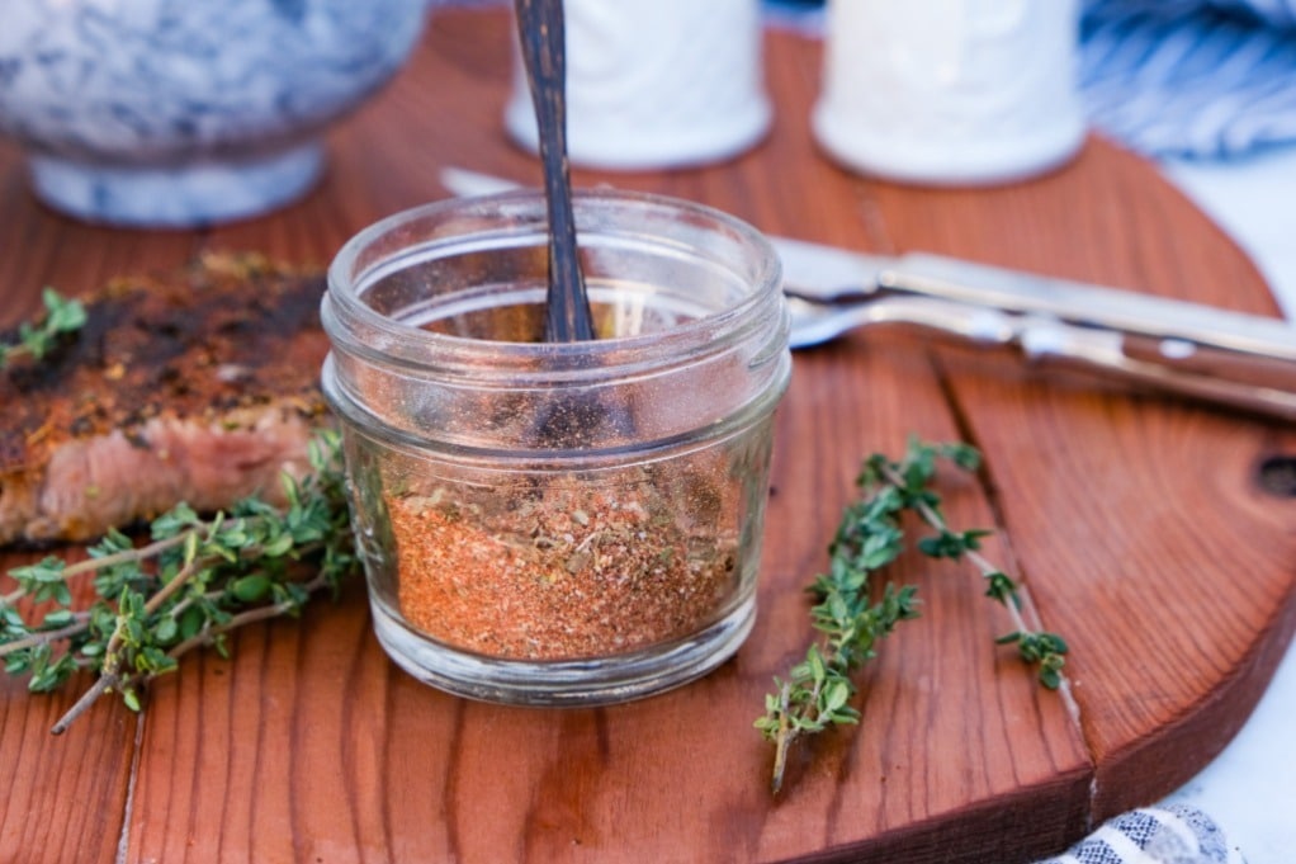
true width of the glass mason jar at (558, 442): 0.08 meters
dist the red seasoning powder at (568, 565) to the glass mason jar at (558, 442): 0.02 meters
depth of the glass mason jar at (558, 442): 0.35 meters
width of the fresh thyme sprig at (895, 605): 0.05 meters
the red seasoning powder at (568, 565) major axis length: 0.05 meters
